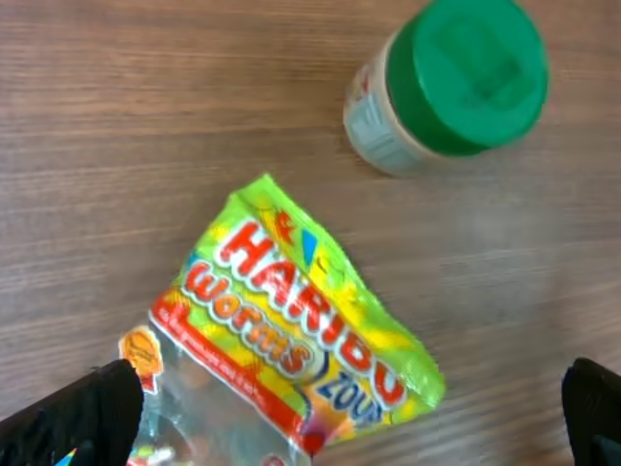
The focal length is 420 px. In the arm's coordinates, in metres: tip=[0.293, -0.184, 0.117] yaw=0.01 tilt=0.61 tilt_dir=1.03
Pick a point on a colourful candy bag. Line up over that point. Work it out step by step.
Colourful candy bag: pixel (271, 332)
Spot straight below the gripper: (276, 317)
Gap right in the image ≈ -0.002 m
Gap up in the image ≈ -0.007 m
Image right, in the arm's axes = (cos(yaw), sin(yaw)) = (cos(0.01), sin(0.01)) = (1.000, 0.010)
Image up, in the arm's axes = (-sin(yaw), cos(yaw)) = (-0.010, 1.000)
Move = gap right × image right + gap up × image up = -0.002 × (1.000, 0.010) + (-0.007) × (-0.010, 1.000) = (-0.002, -0.007) m
Target = tip + move = (0.293, -0.184) + (-0.002, -0.007) = (0.291, -0.191) m
Distance to move = √((-0.002)² + (-0.007)²) = 0.007 m
Lined up to begin with (within 0.02 m)? 0.007 < 0.02, so yes
